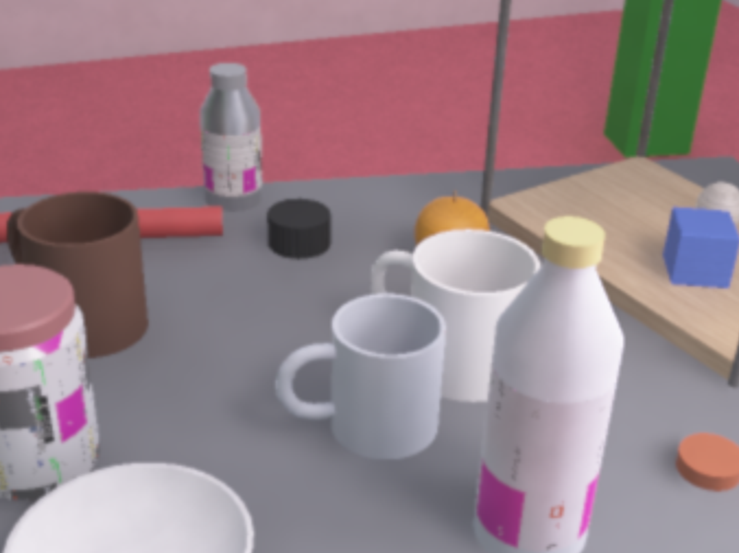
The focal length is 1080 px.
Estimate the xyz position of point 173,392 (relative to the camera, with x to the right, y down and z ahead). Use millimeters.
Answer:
(-132, 79, 745)

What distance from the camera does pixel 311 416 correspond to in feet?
2.280

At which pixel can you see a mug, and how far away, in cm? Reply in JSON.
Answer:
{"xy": [88, 265], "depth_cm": 73.8}

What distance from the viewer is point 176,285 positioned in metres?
0.861

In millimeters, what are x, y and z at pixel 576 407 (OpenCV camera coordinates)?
(107, 68, 551)

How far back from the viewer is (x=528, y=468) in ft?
1.889

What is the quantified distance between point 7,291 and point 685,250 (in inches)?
19.60

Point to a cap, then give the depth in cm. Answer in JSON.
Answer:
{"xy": [298, 228], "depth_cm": 88.5}

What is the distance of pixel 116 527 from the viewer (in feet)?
2.063

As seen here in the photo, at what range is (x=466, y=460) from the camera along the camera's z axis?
0.693m

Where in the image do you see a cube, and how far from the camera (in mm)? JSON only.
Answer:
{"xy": [700, 248], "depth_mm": 832}

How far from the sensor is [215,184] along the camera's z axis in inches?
37.64

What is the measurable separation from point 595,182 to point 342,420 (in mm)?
428

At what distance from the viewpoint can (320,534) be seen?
0.634 meters

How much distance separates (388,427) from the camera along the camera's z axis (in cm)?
67.8

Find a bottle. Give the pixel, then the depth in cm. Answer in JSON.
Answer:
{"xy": [230, 140], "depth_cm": 93.1}
